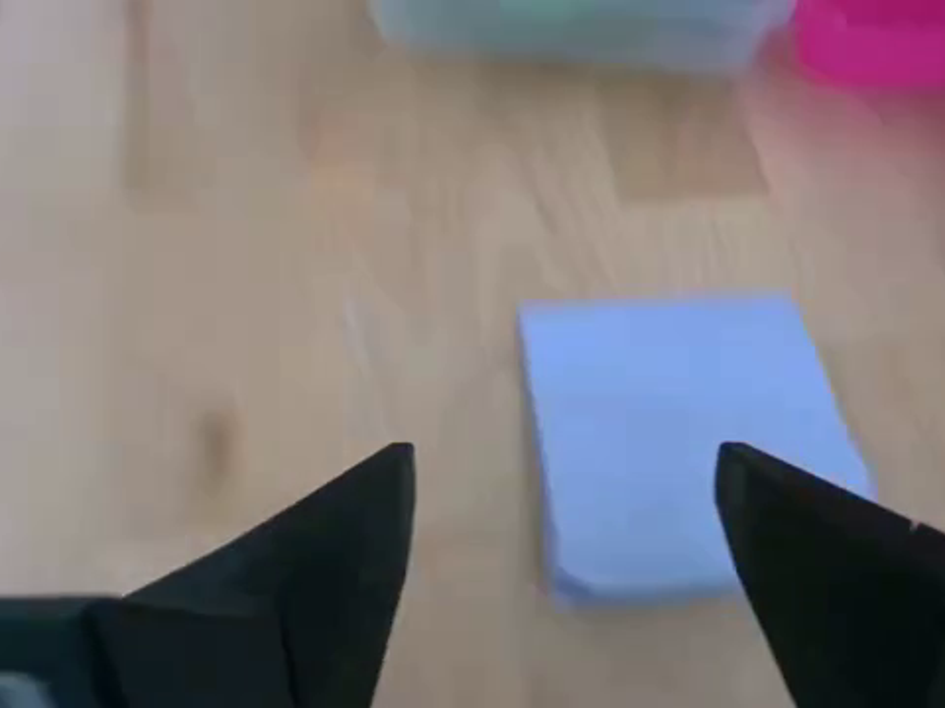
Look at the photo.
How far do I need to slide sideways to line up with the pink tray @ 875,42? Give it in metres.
Right: 0.100 metres.
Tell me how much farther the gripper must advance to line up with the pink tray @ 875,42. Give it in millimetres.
About 112 millimetres.
